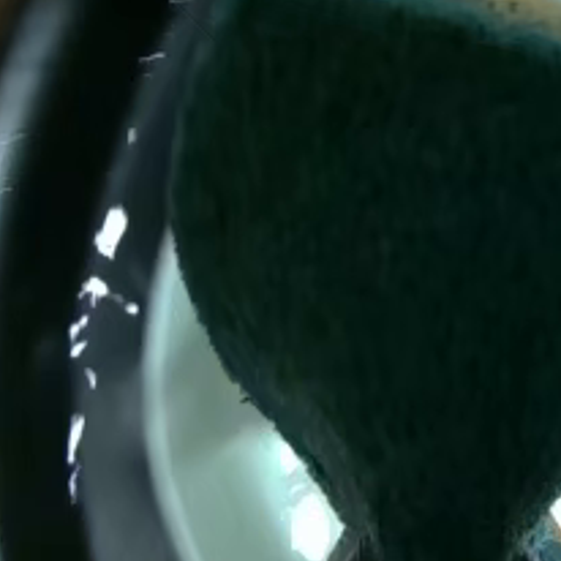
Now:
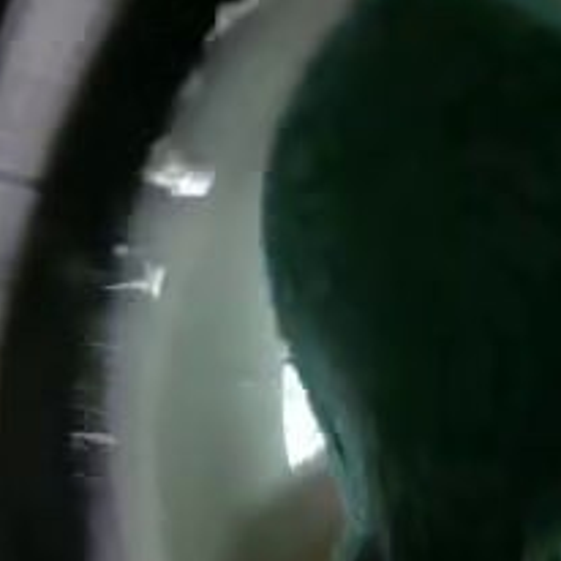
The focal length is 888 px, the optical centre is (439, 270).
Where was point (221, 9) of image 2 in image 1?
[126, 124]
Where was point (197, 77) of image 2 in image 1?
[118, 174]
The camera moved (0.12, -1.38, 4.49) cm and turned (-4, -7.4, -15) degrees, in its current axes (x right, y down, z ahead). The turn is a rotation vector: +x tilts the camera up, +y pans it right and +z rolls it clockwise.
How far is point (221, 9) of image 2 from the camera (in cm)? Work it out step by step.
In image 1: (126, 124)
Lens distortion: small
With the camera's turn undone = (126, 124) rotated by (4, 7.4, 15) degrees = (300, 5)
Disparity in x = 300 - 221 = 79 px
Pixels from centre = 300 - 439 = -139 px
Depth = (focal length × move right - pixels from centre × move ahead) / disparity = (888 × 0.12 - (-139) × 4.49) / 79 = (106.56 - (-624.11)) / 79 = 730.67 / 79 = 9.2 cm
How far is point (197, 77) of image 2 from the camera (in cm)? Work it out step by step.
In image 1: (118, 174)
Lens distortion: small
With the camera's turn undone = (118, 174) rotated by (4, 7.4, 15) degrees = (281, 52)
Disparity in x = 281 - 197 = 84 px
Pixels from centre = 281 - 439 = -158 px
Depth = (focal length × move right - pixels from centre × move ahead) / disparity = (888 × 0.12 - (-158) × 4.49) / 84 = (106.56 - (-709.42)) / 84 = 815.98 / 84 = 9.7 cm
